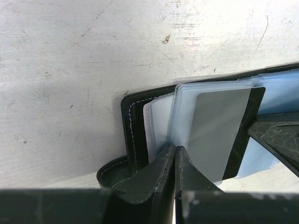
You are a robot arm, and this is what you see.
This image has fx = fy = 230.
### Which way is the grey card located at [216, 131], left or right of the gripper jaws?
right

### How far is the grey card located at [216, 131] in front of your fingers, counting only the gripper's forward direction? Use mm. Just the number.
14

